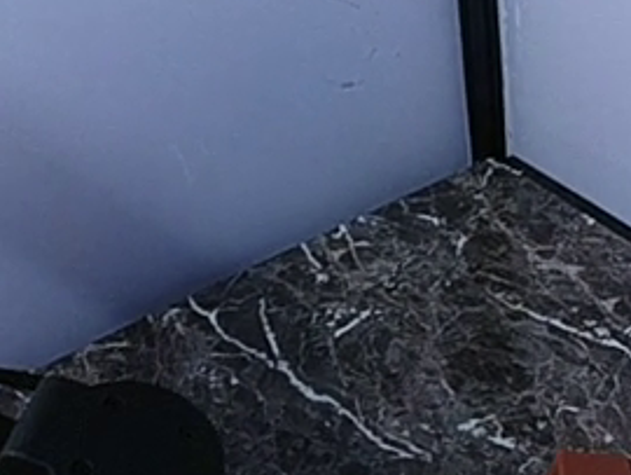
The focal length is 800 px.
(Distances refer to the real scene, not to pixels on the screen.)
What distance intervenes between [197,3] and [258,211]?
22.0cm

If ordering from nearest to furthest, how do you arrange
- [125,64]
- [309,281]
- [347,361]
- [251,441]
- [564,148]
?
[251,441], [347,361], [125,64], [309,281], [564,148]

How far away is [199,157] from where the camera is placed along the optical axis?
742mm

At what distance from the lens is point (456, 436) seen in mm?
539

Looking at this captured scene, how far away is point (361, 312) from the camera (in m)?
0.668

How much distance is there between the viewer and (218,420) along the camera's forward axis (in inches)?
23.44

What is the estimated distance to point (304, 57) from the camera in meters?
0.745

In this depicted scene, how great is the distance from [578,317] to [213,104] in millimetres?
372

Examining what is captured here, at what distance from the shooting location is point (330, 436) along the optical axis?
56.1cm

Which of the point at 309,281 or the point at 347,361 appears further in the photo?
the point at 309,281

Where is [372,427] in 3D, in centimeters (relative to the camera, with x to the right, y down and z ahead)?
(3.9, 13.5, 56.1)

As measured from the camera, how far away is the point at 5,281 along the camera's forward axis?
27.59 inches

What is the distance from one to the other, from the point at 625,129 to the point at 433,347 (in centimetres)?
26.8

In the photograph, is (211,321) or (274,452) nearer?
(274,452)

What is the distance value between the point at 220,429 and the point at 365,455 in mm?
115

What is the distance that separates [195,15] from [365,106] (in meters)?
0.209

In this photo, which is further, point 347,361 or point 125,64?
point 125,64

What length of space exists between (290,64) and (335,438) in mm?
355

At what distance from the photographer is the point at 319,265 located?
0.729 m

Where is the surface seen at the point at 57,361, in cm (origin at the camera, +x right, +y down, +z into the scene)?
(-23.4, 10.8, 69.1)

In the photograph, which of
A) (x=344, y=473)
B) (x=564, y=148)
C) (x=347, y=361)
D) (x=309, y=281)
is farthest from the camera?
(x=564, y=148)

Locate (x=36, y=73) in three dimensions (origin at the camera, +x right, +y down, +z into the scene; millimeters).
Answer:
(-235, -135, 635)

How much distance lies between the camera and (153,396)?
260 millimetres
